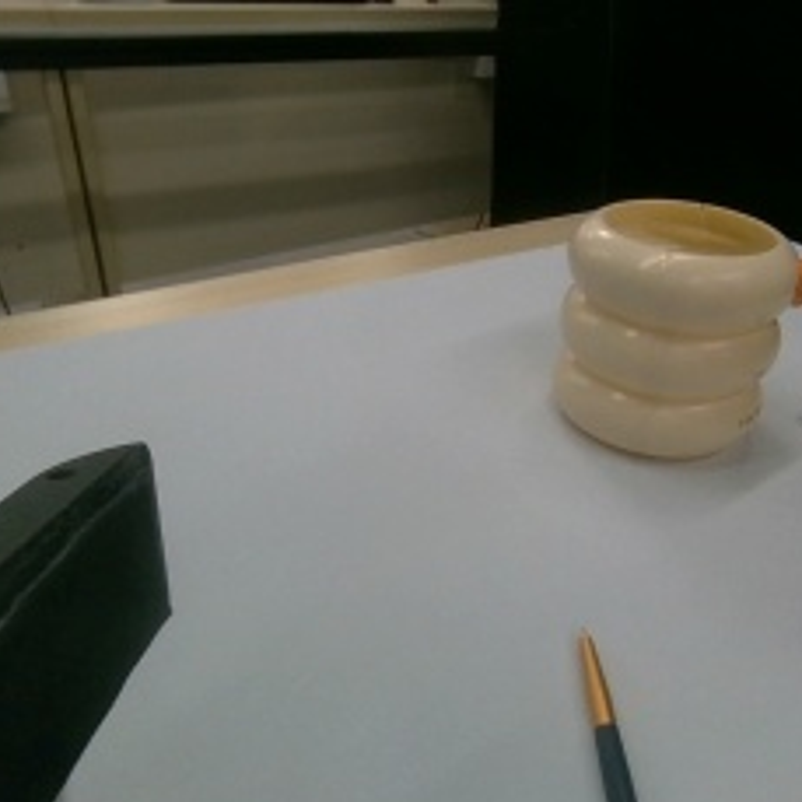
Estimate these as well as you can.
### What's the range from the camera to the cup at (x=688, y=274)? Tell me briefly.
Relative to the camera, the cup at (x=688, y=274) sits at a depth of 30.9 cm.

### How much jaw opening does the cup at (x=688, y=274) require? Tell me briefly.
From the image, the width of the cup at (x=688, y=274) is estimated at 9.8 cm.

